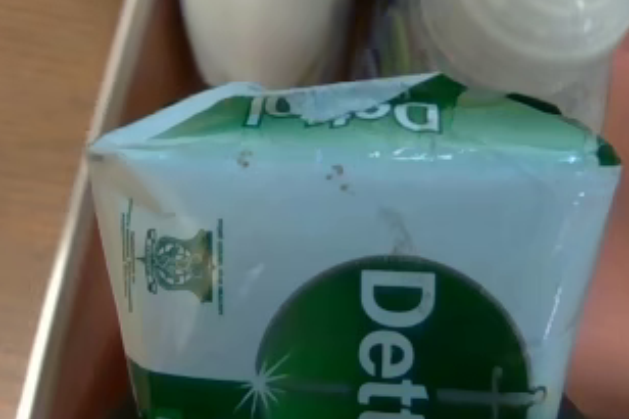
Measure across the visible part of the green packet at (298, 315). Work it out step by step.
True size ~ 4.8 cm
Opposite edges: (119, 315), (576, 315)
Size in the image = 576 - 119 = 457 px
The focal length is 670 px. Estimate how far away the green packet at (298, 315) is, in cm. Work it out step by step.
Distance = focal length * true size / size in the image = 670 * 4.8 / 457 = 7.0 cm
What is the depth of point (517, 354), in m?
0.066
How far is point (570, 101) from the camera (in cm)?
14.2
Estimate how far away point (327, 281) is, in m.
0.066
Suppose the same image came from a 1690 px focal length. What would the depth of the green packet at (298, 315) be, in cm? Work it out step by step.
Distance = focal length * true size / size in the image = 1690 * 4.8 / 457 = 17.8 cm
